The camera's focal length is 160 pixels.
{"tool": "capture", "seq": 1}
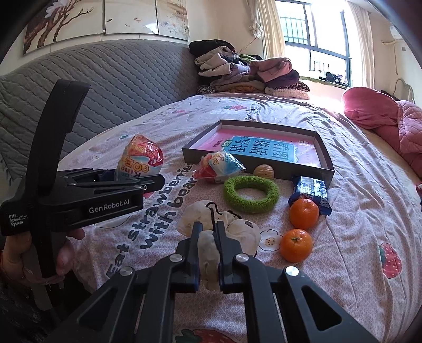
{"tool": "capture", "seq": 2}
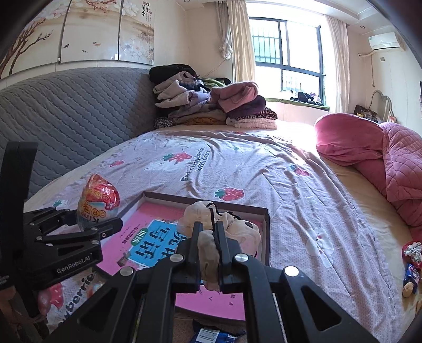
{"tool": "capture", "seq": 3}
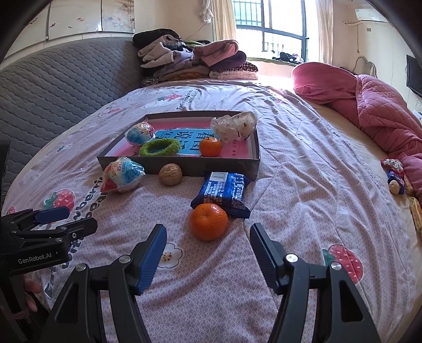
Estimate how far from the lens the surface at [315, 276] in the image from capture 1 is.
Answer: The depth of the surface at [315, 276] in the image from capture 1 is 4.9 in.
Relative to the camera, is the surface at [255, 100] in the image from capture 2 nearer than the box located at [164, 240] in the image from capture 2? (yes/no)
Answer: no
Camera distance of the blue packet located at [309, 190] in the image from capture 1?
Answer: The distance from the camera to the blue packet located at [309, 190] in the image from capture 1 is 7.9 in.
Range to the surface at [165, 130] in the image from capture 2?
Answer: The surface at [165, 130] in the image from capture 2 sits 41.8 in from the camera.
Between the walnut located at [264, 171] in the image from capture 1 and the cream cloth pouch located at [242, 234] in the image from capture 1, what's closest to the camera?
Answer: Looking at the walnut located at [264, 171] in the image from capture 1 and the cream cloth pouch located at [242, 234] in the image from capture 1, the camera sits closer to the cream cloth pouch.
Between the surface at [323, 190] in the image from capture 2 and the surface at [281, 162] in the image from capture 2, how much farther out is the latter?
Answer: The range offset of the surface at [281, 162] in the image from capture 2 beyond the surface at [323, 190] in the image from capture 2 is 5.6 in.
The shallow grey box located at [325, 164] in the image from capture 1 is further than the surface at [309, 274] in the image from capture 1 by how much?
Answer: Relative to the surface at [309, 274] in the image from capture 1, the shallow grey box located at [325, 164] in the image from capture 1 is further back by 5.4 in.
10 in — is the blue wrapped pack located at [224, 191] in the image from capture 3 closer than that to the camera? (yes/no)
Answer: yes
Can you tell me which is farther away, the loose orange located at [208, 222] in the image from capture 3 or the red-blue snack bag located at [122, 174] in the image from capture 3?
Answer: Comparing the red-blue snack bag located at [122, 174] in the image from capture 3 and the loose orange located at [208, 222] in the image from capture 3, the more distant object is the red-blue snack bag.
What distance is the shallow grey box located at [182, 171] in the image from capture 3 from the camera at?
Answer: In camera coordinates, the shallow grey box located at [182, 171] in the image from capture 3 has a depth of 9.7 in.
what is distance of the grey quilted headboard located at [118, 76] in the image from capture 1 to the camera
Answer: The grey quilted headboard located at [118, 76] in the image from capture 1 lies at roughly 25.0 in from the camera.
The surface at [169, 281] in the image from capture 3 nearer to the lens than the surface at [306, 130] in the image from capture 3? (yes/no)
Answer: yes
